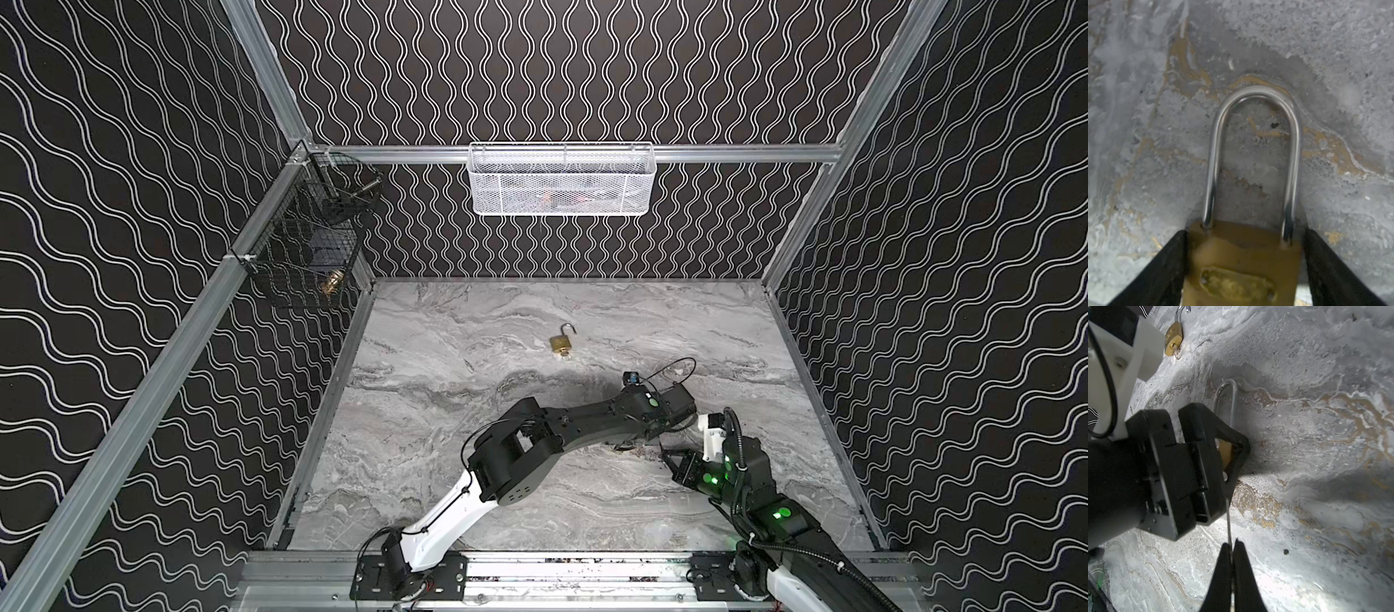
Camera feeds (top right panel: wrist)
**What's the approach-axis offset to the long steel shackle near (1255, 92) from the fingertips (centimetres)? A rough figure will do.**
About 3 centimetres.

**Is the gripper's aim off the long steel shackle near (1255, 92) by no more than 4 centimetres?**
No.

